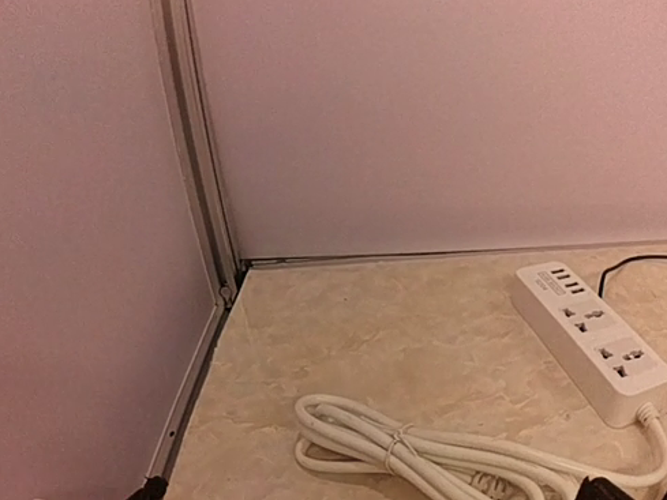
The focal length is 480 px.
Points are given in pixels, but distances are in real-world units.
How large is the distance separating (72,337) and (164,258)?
0.147 metres

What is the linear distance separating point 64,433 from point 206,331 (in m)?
0.241

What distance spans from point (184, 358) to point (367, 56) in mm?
324

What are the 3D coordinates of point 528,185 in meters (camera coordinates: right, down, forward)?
(0.200, -0.068, 0.468)

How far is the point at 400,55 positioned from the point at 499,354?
278 mm

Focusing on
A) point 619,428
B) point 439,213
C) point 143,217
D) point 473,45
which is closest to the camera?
point 619,428

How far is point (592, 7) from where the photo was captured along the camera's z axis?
0.374 meters

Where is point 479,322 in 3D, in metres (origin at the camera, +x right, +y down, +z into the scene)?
(0.117, 0.058, 0.372)

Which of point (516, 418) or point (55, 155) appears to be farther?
point (516, 418)

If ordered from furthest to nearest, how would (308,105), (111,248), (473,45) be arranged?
1. (308,105)
2. (473,45)
3. (111,248)

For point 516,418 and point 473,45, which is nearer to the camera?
point 516,418

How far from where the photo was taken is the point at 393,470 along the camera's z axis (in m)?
0.230

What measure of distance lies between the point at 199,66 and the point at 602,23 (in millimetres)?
389

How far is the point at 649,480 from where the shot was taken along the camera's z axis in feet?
0.605

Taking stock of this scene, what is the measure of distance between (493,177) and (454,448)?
317 mm

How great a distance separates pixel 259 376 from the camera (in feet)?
1.137

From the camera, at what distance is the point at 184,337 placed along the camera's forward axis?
431 millimetres

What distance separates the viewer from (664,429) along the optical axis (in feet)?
0.796

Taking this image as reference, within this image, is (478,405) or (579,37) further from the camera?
(579,37)

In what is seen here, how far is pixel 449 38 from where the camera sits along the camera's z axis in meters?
0.406

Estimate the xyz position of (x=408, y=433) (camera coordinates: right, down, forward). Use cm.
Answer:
(4.0, 9.9, 24.4)

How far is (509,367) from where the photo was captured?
12.68 inches

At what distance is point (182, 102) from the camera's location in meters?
0.425
